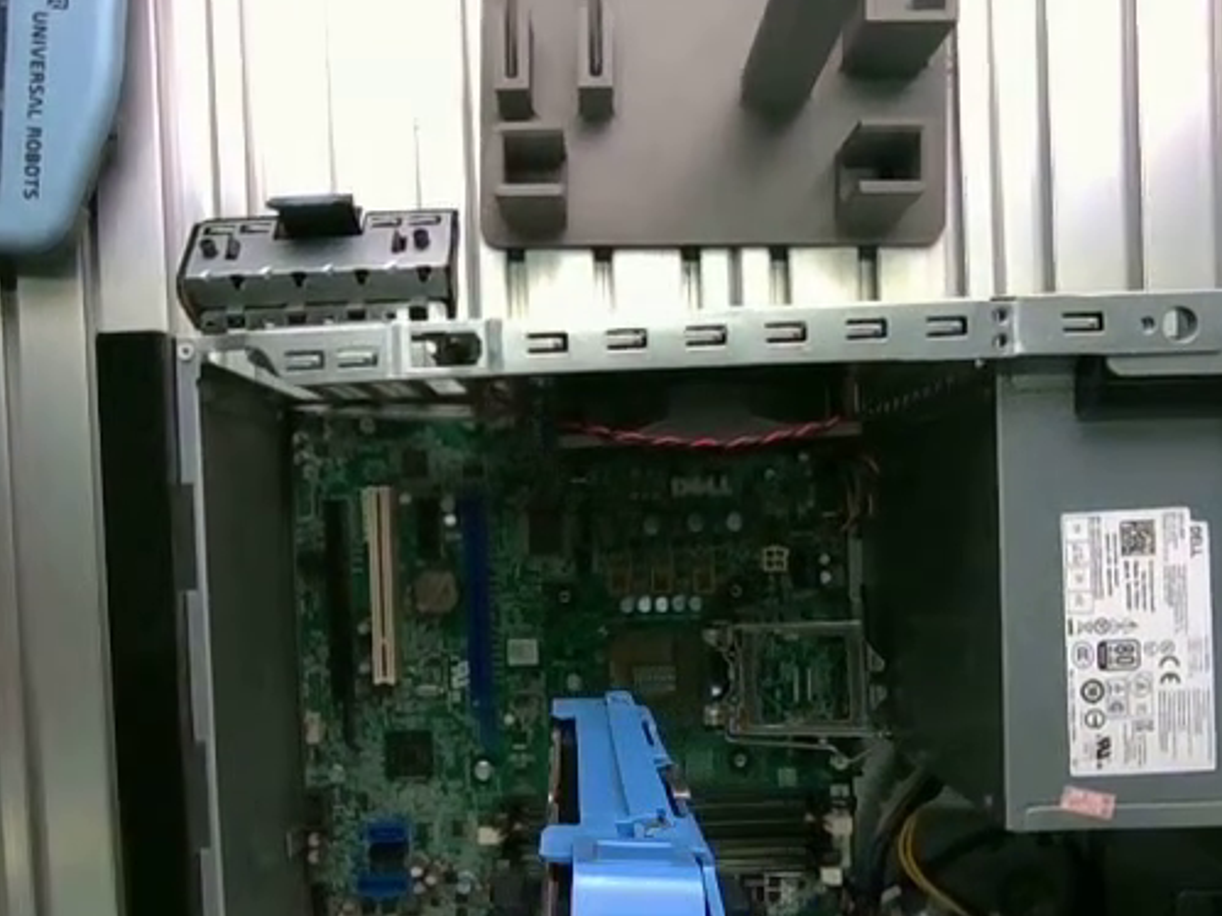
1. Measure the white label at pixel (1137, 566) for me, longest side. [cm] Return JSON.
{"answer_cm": 7.6}
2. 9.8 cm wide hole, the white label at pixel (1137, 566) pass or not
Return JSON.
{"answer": true}
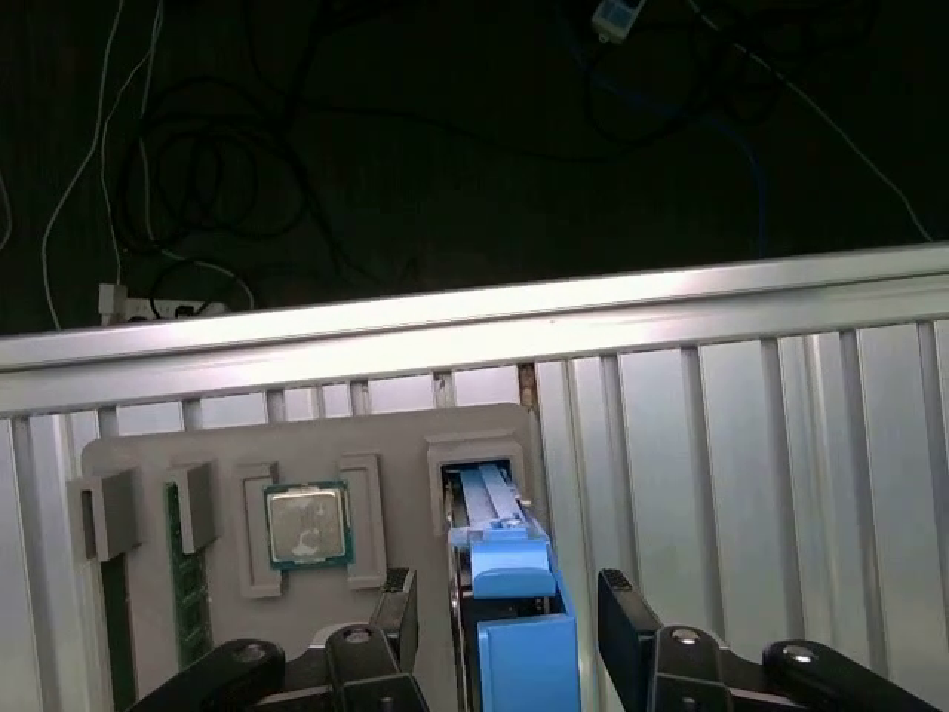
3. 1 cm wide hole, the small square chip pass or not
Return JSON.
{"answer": false}
